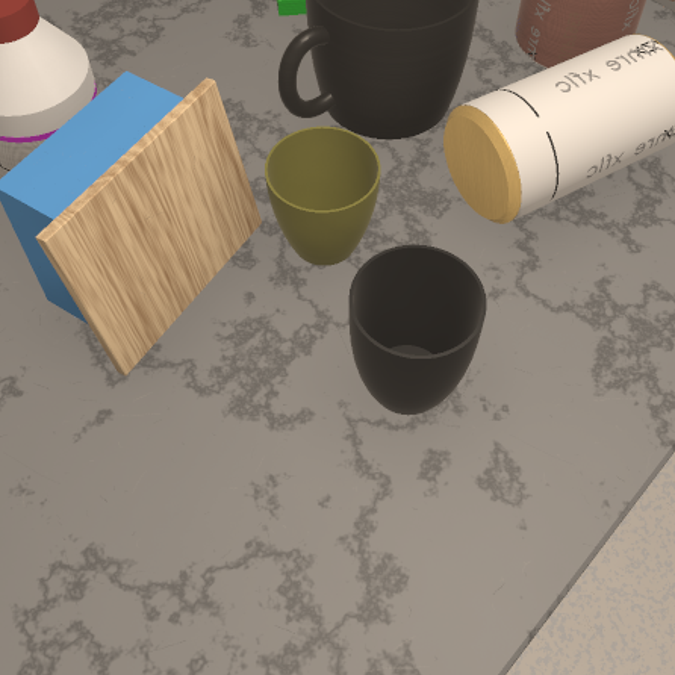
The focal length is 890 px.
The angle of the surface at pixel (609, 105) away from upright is 58 deg.
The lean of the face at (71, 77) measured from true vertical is 32 deg.
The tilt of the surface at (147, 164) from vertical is 12 deg.
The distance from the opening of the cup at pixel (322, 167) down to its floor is 5.4 cm.
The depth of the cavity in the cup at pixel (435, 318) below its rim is 6.7 cm.
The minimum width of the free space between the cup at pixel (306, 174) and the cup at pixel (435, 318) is 3.8 cm.
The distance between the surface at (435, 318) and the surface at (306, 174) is 10.7 cm.
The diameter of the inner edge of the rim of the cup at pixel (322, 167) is 5.3 cm.
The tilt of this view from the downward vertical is 32 deg.
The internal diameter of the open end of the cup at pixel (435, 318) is 5.4 cm.
